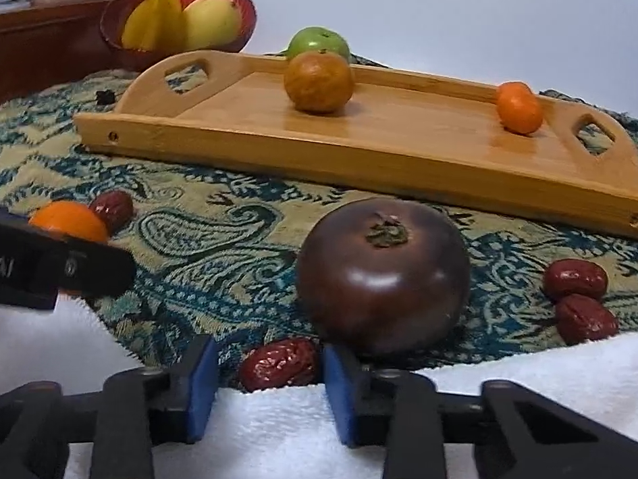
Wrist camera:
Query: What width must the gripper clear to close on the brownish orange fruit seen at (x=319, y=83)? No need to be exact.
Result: Looks like 5 cm.
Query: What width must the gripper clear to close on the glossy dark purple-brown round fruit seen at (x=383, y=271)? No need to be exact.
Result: Looks like 6 cm.
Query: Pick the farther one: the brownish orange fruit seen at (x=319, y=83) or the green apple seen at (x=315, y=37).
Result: The green apple sits farther back.
